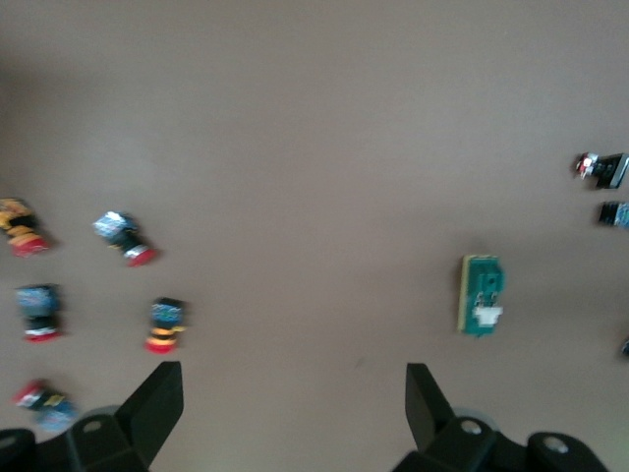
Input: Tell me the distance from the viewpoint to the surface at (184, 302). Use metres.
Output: Roughly 0.569m.
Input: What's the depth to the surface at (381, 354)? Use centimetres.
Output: Close to 60.8cm.
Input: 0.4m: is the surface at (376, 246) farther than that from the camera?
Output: Yes.
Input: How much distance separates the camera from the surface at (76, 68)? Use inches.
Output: Maybe 20.0in.
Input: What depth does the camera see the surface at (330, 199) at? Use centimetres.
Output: The camera is 56.4cm from the surface at (330, 199).
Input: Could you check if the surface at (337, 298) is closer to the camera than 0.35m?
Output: No.
